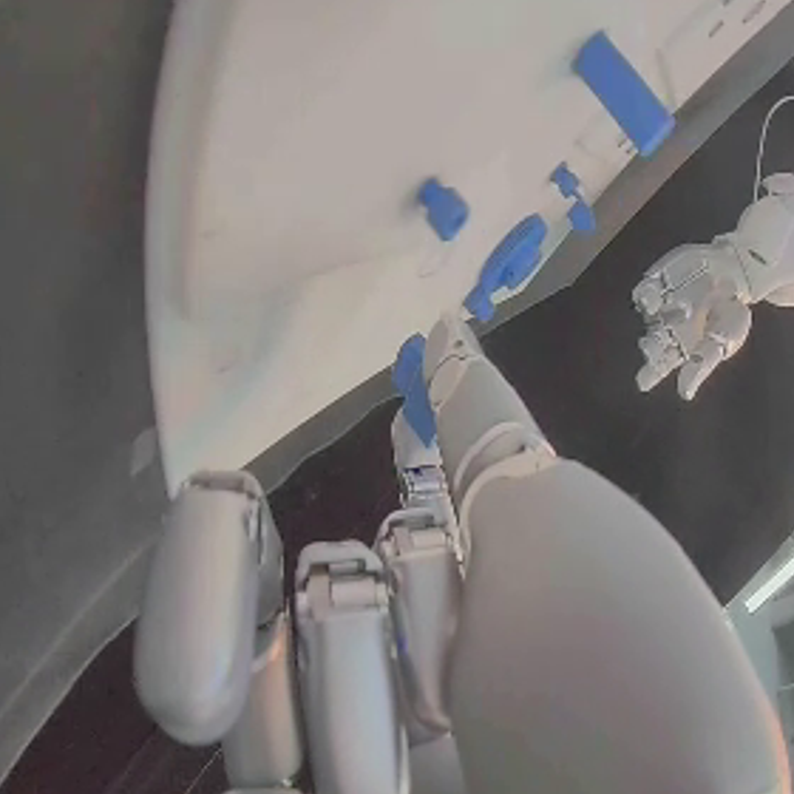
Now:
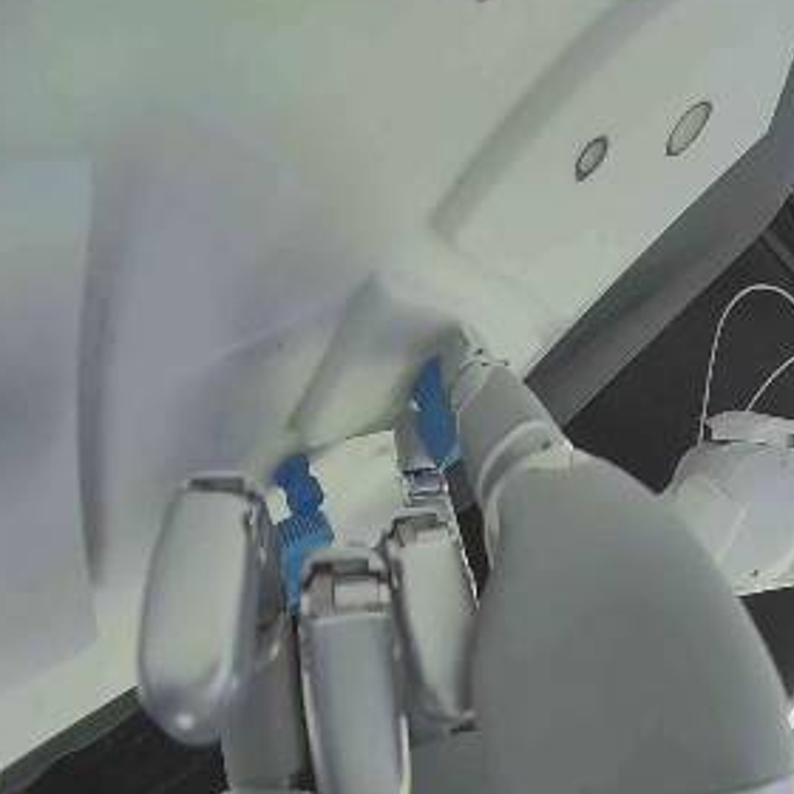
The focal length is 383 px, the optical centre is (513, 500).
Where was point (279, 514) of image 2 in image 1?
[532, 201]
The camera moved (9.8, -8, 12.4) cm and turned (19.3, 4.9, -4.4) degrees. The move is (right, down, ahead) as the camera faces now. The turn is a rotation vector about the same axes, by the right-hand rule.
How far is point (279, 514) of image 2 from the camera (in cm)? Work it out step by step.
Match in image 1: (532, 201)
Lens distortion: too large to triangulate
Depth ≈ 14.2 cm
